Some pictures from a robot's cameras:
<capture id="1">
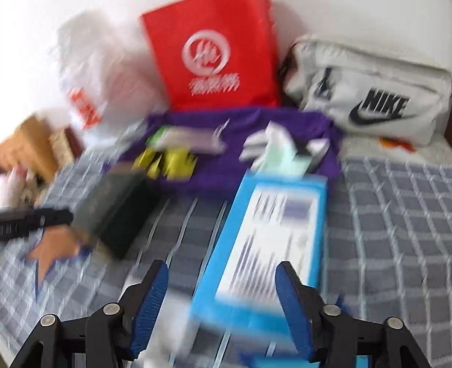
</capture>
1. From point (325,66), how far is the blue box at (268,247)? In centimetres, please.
around 33.0 cm
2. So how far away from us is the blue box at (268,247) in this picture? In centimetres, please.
around 17.4 cm
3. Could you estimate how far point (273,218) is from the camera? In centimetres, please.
around 19.3 cm
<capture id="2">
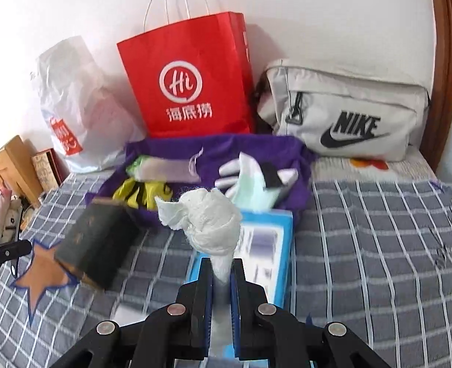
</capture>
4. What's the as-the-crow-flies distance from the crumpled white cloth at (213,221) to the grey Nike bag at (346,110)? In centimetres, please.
around 35.8 cm
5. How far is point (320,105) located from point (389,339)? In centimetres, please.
around 36.3 cm
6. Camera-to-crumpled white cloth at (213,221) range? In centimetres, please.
around 9.8 cm
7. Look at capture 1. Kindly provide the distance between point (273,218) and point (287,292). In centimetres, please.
around 10.2 cm
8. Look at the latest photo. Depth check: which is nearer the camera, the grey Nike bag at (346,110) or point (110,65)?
the grey Nike bag at (346,110)
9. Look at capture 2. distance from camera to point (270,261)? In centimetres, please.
around 19.8 cm
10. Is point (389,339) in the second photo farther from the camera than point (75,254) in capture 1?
no
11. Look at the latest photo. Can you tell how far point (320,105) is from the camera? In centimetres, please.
around 35.7 cm
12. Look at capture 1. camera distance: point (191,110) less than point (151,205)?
no
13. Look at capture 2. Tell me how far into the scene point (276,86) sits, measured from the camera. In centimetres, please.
around 38.4 cm
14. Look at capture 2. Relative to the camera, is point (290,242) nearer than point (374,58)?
yes
